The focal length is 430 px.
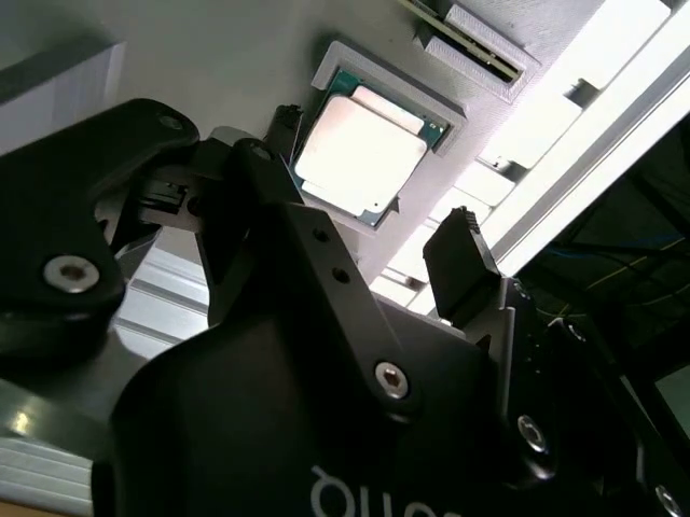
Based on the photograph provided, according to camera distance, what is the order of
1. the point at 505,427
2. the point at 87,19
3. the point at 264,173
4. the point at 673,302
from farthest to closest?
1. the point at 673,302
2. the point at 87,19
3. the point at 264,173
4. the point at 505,427

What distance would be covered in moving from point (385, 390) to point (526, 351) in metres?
0.047

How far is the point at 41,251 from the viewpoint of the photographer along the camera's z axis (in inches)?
2.39

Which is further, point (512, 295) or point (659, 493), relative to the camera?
point (512, 295)

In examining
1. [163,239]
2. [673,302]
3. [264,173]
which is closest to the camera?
[264,173]

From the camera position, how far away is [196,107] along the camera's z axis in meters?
0.172

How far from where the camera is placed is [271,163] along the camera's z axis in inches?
4.41

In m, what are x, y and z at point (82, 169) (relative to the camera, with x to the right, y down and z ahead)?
(-0.047, -0.016, 0.077)

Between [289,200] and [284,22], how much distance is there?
8.7 centimetres

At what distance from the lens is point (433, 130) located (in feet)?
0.529

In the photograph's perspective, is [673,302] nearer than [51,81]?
No

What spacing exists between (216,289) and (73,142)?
45mm

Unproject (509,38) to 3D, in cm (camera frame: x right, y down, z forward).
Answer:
(5.9, -7.7, 14.9)

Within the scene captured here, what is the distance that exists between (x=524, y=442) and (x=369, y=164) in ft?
0.391

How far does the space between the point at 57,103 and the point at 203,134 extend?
54 mm

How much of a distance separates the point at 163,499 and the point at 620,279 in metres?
1.487

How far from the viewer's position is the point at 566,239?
1130mm

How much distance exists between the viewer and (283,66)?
16.0 centimetres

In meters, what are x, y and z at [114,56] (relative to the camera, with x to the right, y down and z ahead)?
(-0.085, -0.075, 0.158)

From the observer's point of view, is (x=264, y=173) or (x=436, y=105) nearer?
(x=264, y=173)

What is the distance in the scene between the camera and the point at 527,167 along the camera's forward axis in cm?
19.0

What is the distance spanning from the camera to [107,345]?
66mm

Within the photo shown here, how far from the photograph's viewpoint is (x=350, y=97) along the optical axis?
15.3 centimetres
